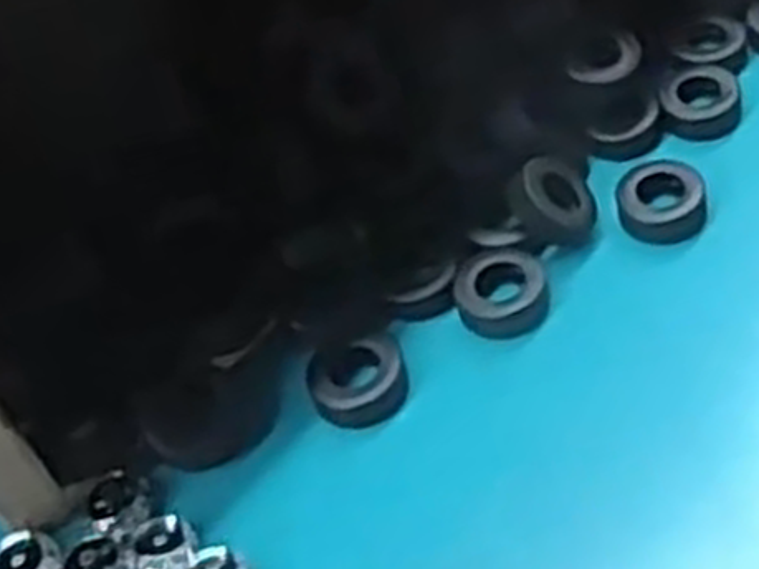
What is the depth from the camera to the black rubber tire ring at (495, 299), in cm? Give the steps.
Opposite edges: (452, 293), (550, 293)
Physical size across the view ≈ 3.9 cm
Size in pixels = 550 - 452 = 98 px
Focal length ≈ 1310 px
Depth = focal length * physical size / size in pixels = 1310 * 3.9 / 98 = 52.1 cm
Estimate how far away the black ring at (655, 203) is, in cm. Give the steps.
Opposite edges: (615, 201), (708, 201)
Physical size across the view ≈ 3.9 cm
Size in pixels = 708 - 615 = 93 px
Depth = focal length * physical size / size in pixels = 1310 * 3.9 / 93 = 54.9 cm
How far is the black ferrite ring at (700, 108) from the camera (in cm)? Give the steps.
Opposite edges: (658, 102), (742, 102)
Physical size across the view ≈ 3.8 cm
Size in pixels = 742 - 658 = 84 px
Depth = focal length * physical size / size in pixels = 1310 * 3.8 / 84 = 59.3 cm
